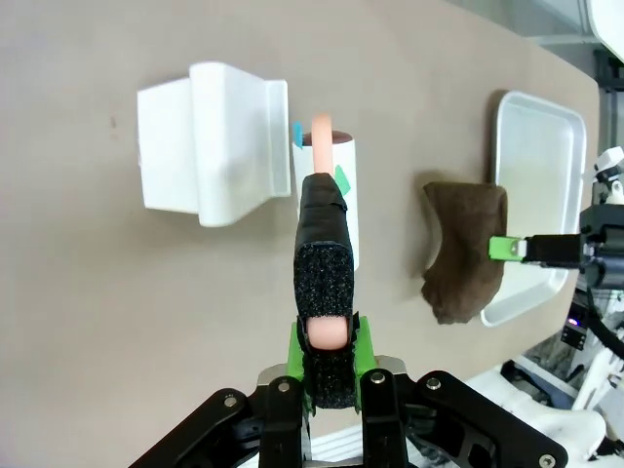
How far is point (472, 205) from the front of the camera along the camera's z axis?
336 mm

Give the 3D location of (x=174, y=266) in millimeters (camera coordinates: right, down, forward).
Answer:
(-140, 14, 320)

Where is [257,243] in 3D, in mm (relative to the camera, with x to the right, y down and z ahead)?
(-62, -9, 349)

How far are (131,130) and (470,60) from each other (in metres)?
0.419

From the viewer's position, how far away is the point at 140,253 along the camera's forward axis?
0.991 ft

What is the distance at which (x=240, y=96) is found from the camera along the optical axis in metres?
0.235

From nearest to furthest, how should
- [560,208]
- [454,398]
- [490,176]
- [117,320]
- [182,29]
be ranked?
[454,398]
[182,29]
[117,320]
[490,176]
[560,208]

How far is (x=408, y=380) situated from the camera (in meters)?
0.108

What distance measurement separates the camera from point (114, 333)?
310 millimetres

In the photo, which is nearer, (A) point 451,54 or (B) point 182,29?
(B) point 182,29

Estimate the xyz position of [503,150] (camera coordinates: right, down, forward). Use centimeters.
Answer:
(27.7, -15.3, 46.6)

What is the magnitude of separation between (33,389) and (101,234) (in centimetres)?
21.0

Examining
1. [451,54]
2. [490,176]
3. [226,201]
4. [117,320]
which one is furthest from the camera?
[490,176]

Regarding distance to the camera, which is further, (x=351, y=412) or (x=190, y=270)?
(x=351, y=412)

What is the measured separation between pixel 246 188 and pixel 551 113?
1.797ft

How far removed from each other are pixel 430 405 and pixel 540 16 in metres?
2.426

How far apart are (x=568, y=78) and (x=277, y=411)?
760mm

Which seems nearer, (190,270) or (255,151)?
(255,151)

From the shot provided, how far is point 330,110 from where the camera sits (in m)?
0.340

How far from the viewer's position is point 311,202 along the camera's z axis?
144 mm

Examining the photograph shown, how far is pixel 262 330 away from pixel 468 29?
470 mm

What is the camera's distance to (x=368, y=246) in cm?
40.7

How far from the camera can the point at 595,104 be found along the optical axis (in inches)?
22.77
